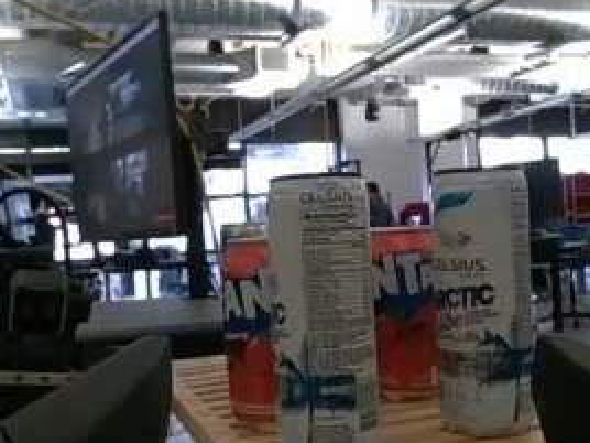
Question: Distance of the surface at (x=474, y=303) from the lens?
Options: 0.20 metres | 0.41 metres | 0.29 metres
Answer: 0.41 metres

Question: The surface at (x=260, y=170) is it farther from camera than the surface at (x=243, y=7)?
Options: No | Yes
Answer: Yes

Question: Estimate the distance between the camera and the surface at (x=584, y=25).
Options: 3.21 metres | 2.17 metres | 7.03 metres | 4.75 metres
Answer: 4.75 metres

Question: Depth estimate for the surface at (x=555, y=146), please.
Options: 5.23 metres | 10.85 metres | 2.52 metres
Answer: 5.23 metres

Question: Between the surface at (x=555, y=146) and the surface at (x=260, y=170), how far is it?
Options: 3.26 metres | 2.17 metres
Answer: 2.17 metres

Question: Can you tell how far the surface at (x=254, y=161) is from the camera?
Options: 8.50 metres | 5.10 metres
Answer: 5.10 metres

